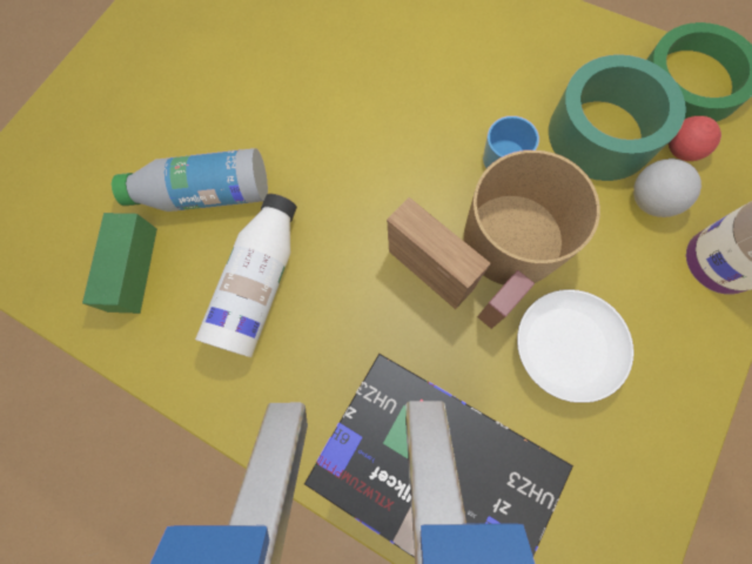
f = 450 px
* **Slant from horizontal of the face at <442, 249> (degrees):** 0
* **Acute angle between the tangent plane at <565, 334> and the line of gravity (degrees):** 90
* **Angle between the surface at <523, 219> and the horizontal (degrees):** 0
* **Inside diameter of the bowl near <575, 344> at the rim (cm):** 8.8
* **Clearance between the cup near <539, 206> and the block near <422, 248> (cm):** 1.3
